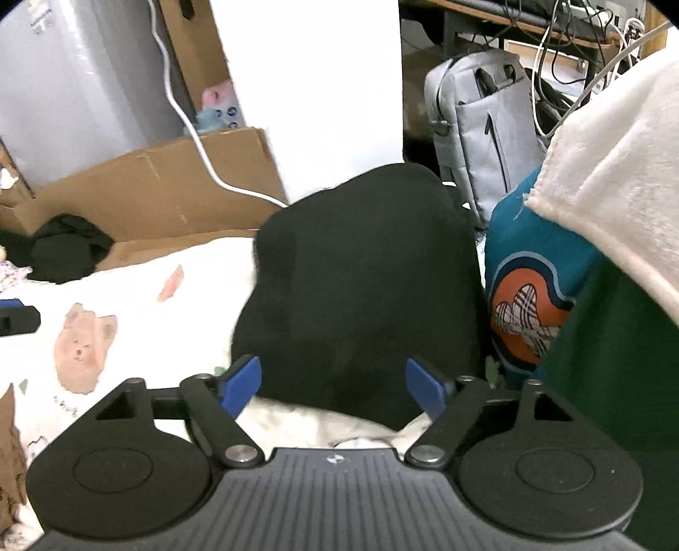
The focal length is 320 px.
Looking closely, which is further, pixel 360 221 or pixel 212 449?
pixel 360 221

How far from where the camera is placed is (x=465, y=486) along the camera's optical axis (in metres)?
0.04

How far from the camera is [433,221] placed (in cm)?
39.0

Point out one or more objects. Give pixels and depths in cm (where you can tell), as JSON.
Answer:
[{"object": "grey backpack", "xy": [484, 119], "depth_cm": 41.3}, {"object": "teal cushion", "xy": [531, 305], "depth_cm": 25.6}, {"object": "white bear-print sheet", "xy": [106, 322], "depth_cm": 49.3}, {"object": "folded black garment", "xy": [365, 288], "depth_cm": 37.5}, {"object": "cream blanket", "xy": [615, 182]}]

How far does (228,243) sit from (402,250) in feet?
1.03

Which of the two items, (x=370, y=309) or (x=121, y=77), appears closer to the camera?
(x=370, y=309)

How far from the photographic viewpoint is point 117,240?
0.66m

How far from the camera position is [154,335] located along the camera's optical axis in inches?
18.31

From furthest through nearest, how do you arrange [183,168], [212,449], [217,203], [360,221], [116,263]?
[116,263]
[217,203]
[183,168]
[360,221]
[212,449]

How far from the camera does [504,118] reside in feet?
1.44

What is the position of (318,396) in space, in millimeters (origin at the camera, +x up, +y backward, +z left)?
(-125, -350, 22)

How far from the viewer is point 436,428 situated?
6.5 cm

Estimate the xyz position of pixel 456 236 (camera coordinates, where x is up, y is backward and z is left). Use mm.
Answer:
(68, -399, -160)

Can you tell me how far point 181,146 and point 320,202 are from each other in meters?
0.25

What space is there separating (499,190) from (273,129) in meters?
0.39

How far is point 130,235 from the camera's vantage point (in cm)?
63.9

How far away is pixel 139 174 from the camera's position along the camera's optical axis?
486 millimetres

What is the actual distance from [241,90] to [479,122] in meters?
0.36
